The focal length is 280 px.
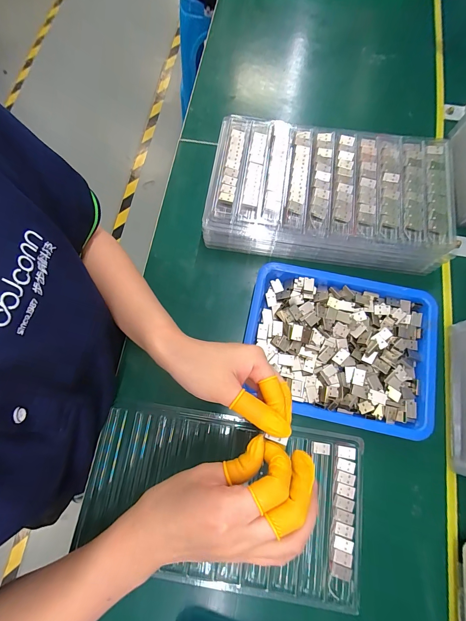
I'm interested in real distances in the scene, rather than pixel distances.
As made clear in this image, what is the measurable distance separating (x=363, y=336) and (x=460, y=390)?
12.0cm

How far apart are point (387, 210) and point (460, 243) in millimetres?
129

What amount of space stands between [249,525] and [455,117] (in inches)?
24.70

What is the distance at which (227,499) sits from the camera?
0.585 feet

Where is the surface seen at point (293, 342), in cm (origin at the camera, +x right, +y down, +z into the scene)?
(7.1, 3.9, 33.4)

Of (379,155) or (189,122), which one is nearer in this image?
(379,155)

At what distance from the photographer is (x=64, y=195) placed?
0.860 feet

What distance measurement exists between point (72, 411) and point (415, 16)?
893 millimetres

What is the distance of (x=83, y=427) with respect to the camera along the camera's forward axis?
0.258 meters

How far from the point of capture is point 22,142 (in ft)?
0.736

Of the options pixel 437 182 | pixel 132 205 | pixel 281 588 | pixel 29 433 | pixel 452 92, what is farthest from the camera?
pixel 132 205

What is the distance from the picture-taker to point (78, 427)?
0.246 meters

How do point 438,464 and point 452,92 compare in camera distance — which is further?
point 452,92

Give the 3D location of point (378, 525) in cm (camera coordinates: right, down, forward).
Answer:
(15.9, 23.7, 30.2)

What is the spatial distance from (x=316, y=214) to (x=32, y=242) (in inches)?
11.44

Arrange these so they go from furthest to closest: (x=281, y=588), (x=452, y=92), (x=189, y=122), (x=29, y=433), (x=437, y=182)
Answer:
(x=452, y=92) > (x=189, y=122) > (x=437, y=182) > (x=281, y=588) > (x=29, y=433)

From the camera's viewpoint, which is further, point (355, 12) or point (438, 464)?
point (355, 12)

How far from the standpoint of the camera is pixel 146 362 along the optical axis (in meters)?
0.338

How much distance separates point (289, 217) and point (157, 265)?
0.595 feet

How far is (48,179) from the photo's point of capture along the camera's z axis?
0.244m

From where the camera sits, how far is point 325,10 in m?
0.546

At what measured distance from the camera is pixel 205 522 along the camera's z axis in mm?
175

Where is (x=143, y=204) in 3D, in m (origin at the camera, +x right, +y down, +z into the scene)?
(-0.415, -0.487, 1.325)
